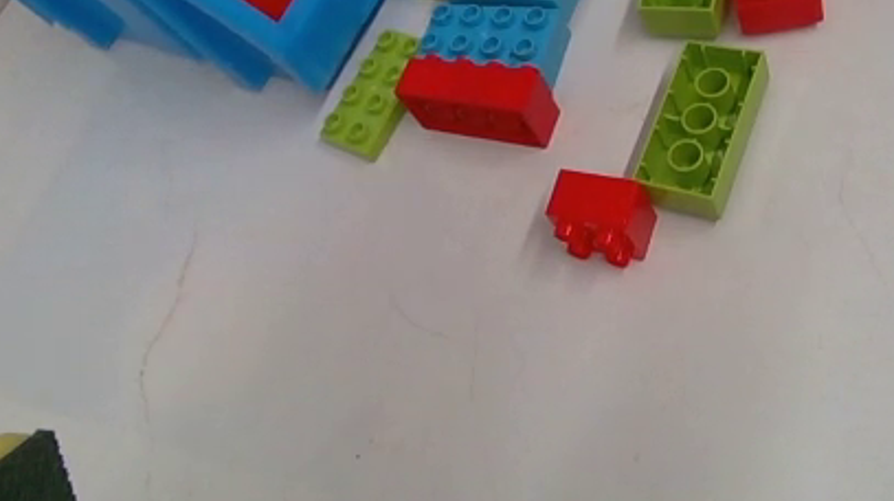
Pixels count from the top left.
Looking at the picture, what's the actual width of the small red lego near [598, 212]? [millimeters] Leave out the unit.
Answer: 40
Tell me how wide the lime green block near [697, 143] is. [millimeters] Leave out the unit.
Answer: 35
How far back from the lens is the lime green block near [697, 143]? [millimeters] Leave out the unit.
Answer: 316
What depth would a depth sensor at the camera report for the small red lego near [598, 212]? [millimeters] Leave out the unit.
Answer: 309
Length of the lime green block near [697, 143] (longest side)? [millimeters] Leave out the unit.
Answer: 66
